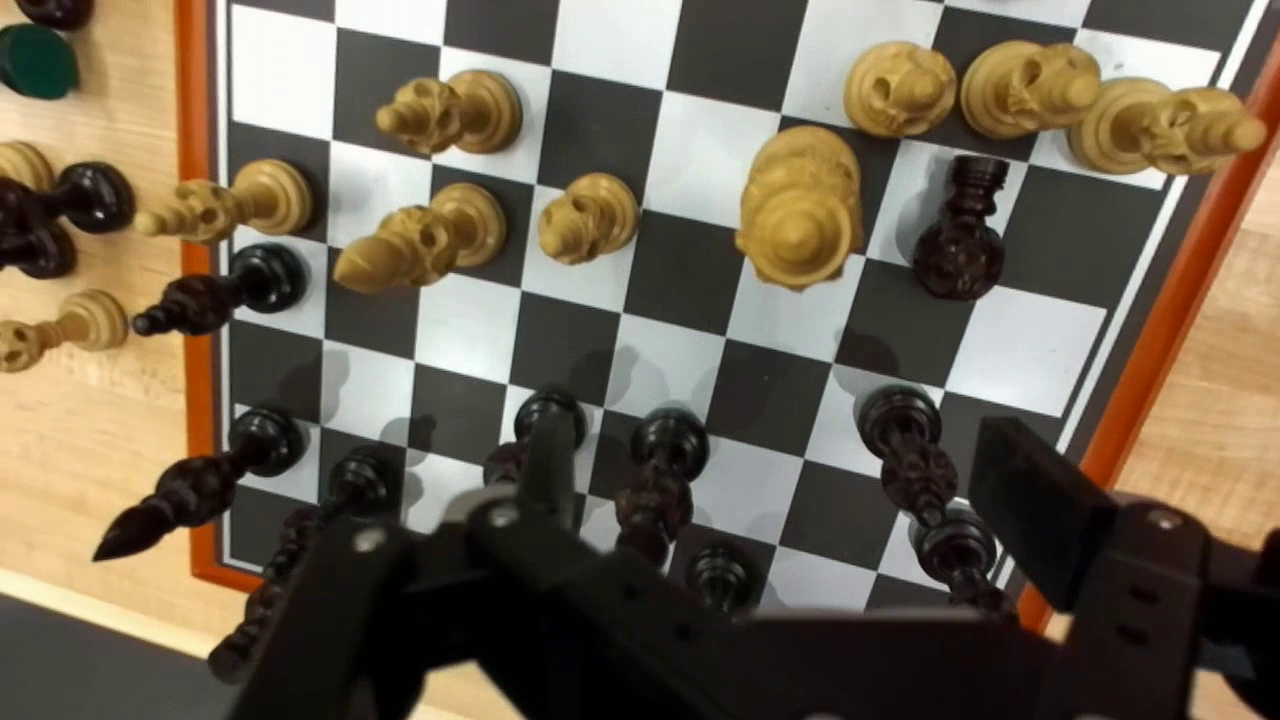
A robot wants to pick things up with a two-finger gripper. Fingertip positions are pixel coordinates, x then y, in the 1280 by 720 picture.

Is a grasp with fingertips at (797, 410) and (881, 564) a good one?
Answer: No

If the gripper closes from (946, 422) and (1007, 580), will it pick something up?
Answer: No

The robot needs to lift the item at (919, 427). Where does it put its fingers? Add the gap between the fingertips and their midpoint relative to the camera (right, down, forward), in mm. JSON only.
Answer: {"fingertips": [[871, 380], [948, 543]], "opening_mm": 61, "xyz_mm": [85, 33, 230]}

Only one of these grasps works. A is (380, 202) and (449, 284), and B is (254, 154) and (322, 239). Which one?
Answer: A

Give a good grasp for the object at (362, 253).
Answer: [[402, 188], [415, 309]]

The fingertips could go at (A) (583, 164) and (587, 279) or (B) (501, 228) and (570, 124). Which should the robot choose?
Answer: A

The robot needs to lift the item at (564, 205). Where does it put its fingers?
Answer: [[551, 161], [615, 286]]

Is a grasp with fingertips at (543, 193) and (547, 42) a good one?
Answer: No

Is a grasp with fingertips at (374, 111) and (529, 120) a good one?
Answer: Yes

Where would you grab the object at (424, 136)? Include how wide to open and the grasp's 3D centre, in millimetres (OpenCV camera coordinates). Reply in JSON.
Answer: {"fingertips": [[446, 38], [451, 186]], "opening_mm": 43, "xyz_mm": [-59, -75, 225]}

